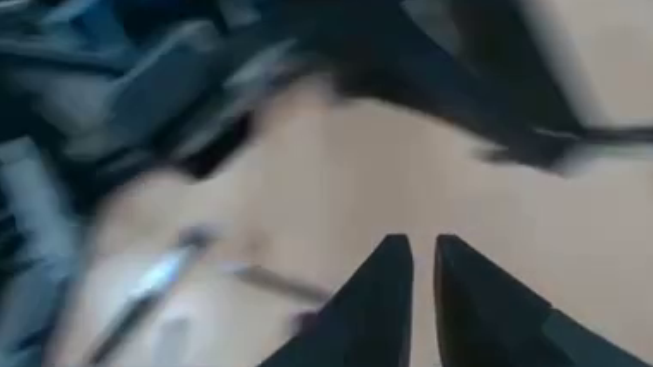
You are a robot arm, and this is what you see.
The depth of the point at x=380, y=333 is 69 mm.
The point at x=143, y=350 has a depth from the camera of 449 mm.
The point at x=591, y=14 sits 406 mm from the camera.
The distance from the camera to the point at x=521, y=134 is 176 mm.
Straight-line distance, the point at x=380, y=333 to the point at x=444, y=323: 30 mm.
The picture puts the point at x=573, y=187 at a depth of 317 mm.
